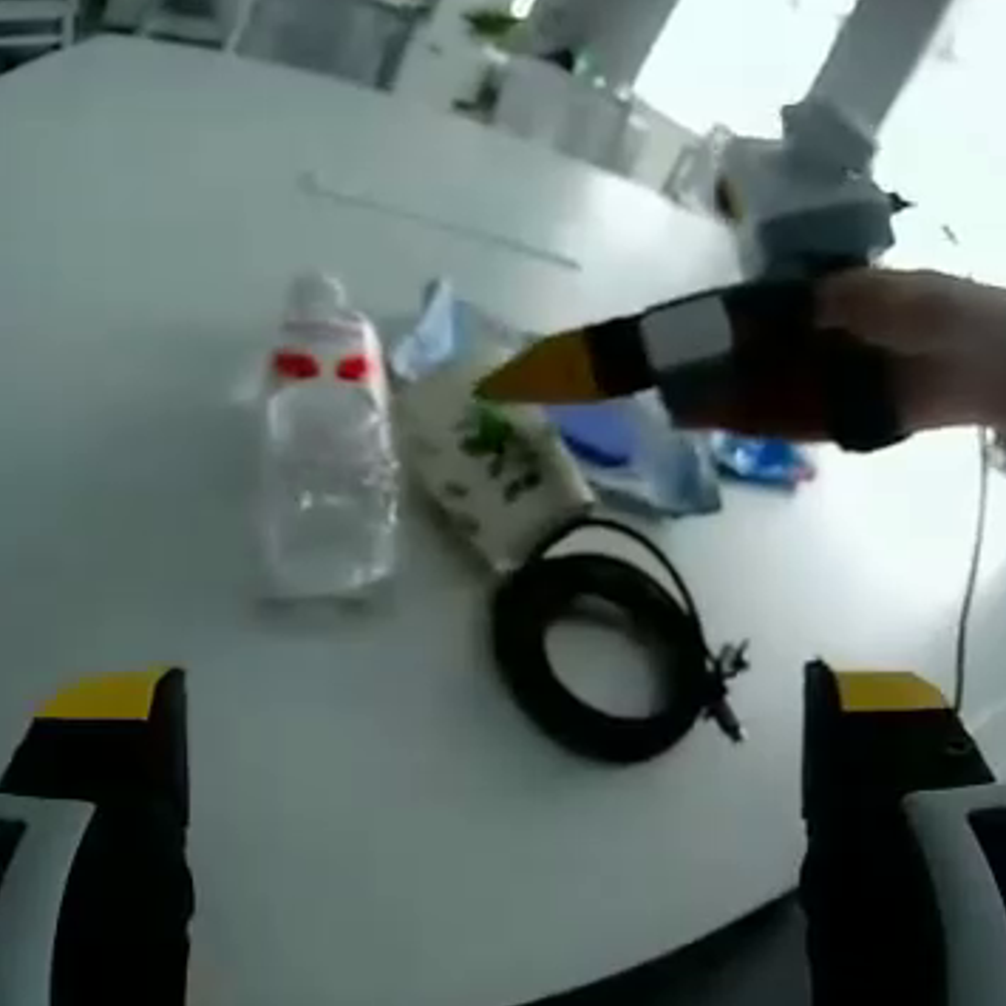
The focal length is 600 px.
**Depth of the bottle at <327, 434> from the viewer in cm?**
Approx. 22 cm.

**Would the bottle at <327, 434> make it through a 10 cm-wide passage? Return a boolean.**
True

